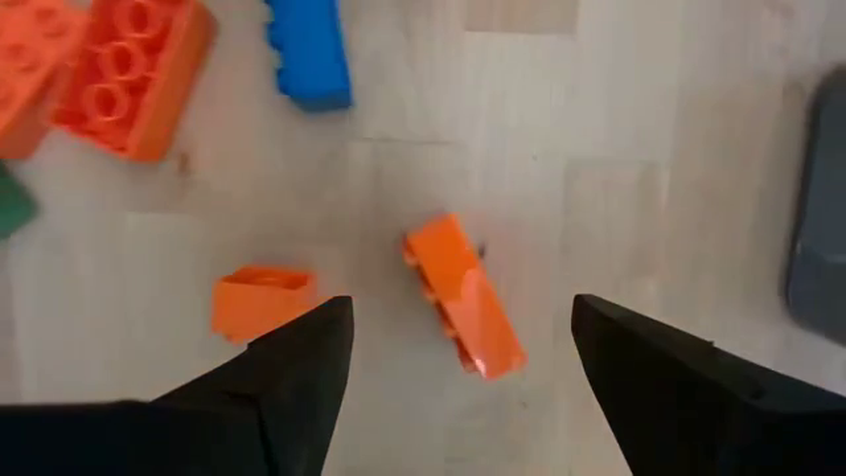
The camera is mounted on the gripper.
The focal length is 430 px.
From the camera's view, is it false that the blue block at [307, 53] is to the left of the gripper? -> No.
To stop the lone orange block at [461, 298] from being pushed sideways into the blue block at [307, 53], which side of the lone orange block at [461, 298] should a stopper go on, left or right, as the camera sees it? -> Left.
